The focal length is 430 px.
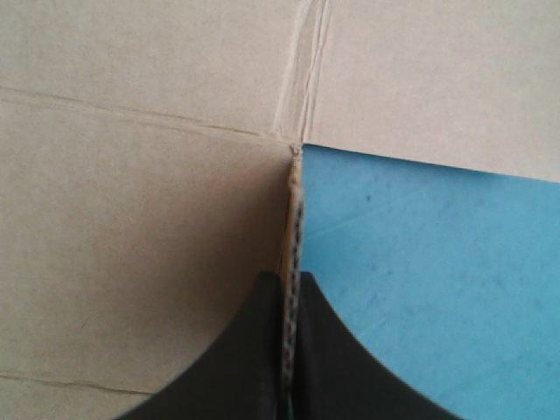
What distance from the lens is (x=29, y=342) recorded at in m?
0.16

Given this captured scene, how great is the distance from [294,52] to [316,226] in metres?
0.07

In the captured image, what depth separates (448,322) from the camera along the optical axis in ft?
0.60

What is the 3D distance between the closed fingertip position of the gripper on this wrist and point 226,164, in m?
0.06

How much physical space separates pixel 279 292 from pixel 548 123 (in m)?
0.15

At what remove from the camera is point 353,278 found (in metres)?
0.18

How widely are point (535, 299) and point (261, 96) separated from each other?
0.480ft

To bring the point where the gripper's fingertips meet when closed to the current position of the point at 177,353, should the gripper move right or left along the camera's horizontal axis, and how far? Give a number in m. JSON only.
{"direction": "left", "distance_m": 0.040}

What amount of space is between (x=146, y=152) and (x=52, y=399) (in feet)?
0.32

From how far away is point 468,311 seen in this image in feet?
0.61

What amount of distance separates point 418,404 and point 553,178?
161 mm

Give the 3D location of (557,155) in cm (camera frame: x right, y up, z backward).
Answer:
(11.9, 1.5, -18.6)

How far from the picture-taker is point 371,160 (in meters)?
0.17

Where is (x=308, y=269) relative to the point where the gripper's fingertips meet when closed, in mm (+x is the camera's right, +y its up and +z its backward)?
(11, 0, -52)

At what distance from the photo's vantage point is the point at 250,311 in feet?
0.31

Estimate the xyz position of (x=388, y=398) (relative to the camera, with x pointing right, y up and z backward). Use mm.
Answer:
(16, -31, -65)

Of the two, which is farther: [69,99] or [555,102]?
[555,102]

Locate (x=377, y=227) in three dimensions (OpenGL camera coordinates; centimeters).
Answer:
(4.0, -1.5, -17.7)

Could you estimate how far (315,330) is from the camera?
0.09m

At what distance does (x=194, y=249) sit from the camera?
16.4 centimetres

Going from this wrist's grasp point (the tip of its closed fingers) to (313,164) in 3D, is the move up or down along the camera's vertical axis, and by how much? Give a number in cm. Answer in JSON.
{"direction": "up", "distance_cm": 4.2}

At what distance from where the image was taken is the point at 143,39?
6.19 inches

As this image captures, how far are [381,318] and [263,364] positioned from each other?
0.12 m
